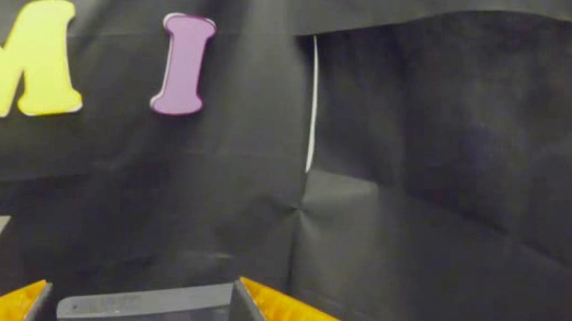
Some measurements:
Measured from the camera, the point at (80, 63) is six hundred seventy-seven millimetres away.
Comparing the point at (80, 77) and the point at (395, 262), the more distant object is the point at (395, 262).
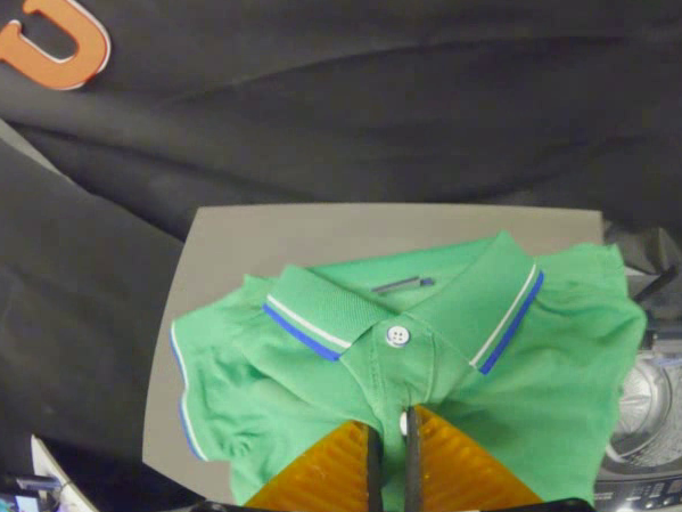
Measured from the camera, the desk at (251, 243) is three hundred thirty-six millimetres away.
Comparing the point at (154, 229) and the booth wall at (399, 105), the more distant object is the point at (154, 229).
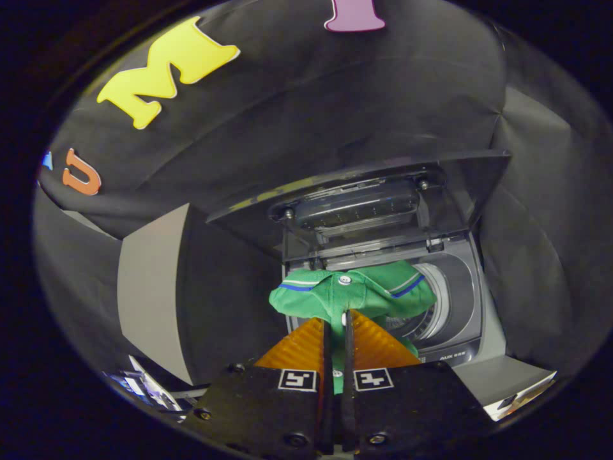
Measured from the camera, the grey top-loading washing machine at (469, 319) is two hundred thirty-eight millimetres away.
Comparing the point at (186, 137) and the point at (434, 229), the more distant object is the point at (186, 137).
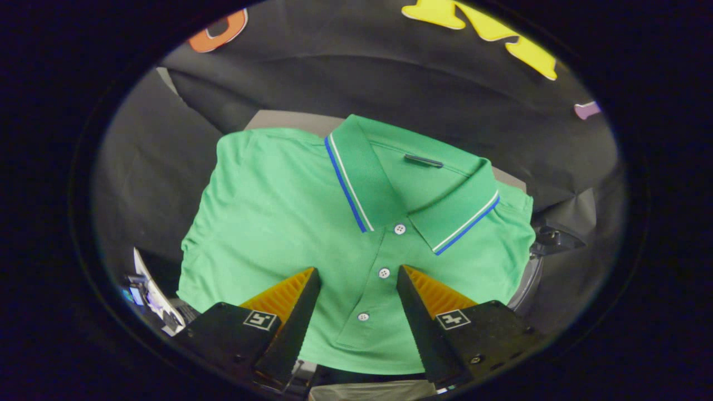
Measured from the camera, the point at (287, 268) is one hundred twenty-nine millimetres away.
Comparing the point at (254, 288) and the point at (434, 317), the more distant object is the point at (254, 288).
